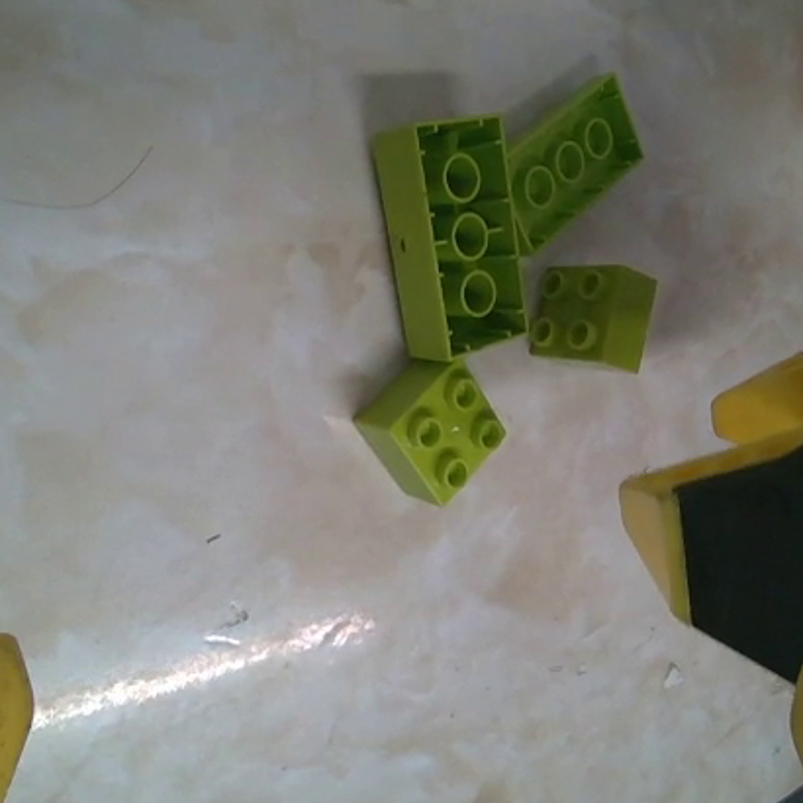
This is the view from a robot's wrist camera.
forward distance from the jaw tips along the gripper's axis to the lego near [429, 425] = 12 cm.
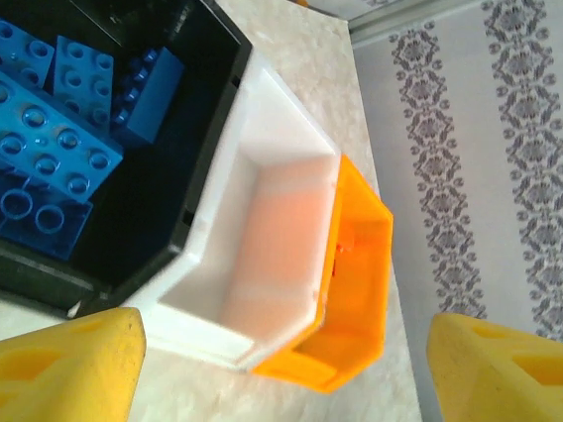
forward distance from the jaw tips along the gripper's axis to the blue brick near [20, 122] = 9 cm.
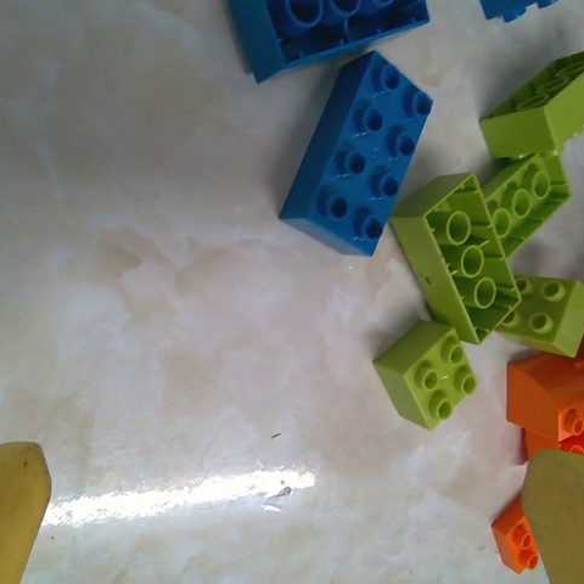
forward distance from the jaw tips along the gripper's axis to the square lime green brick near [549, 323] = 12 cm.
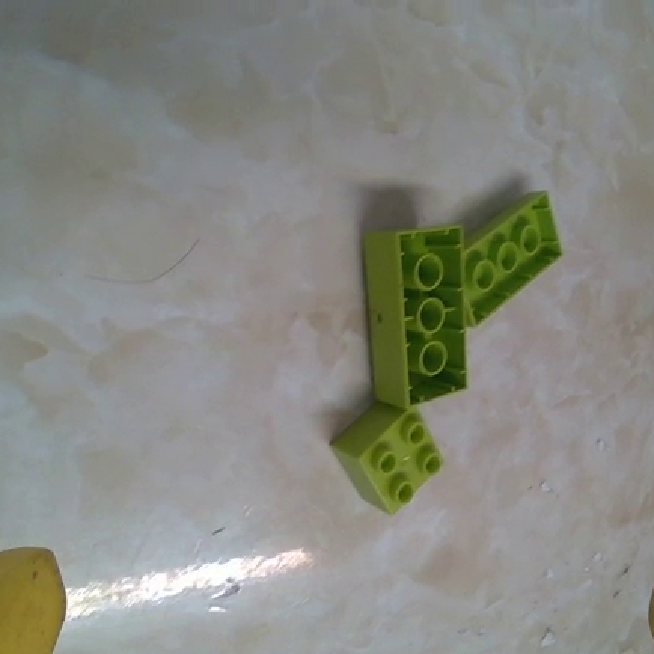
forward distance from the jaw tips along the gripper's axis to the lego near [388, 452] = 11 cm.
